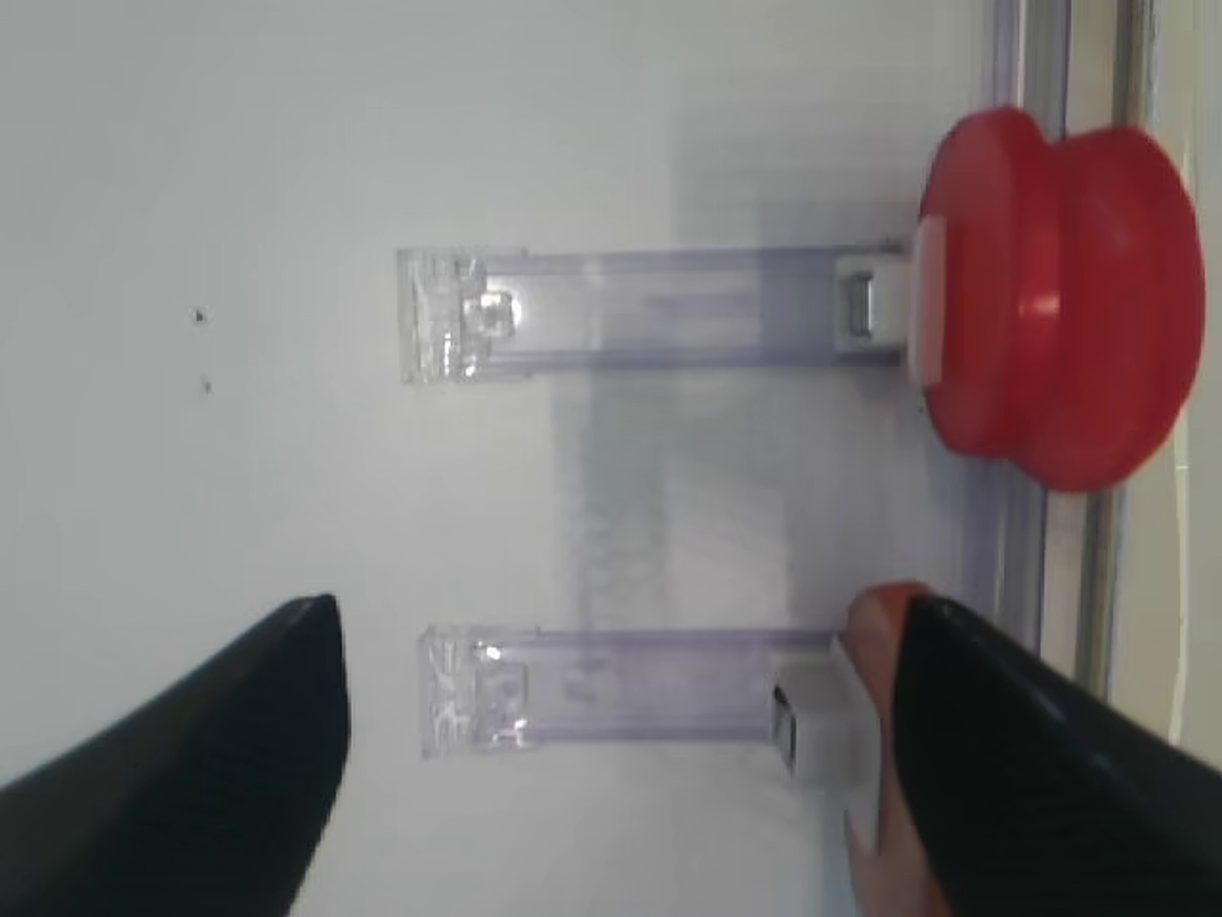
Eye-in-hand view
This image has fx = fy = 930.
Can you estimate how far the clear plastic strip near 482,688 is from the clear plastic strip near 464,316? 11.7 cm
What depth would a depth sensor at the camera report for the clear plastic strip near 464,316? 28.1 cm
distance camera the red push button 20.0 cm
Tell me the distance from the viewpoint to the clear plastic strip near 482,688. 29.6 cm
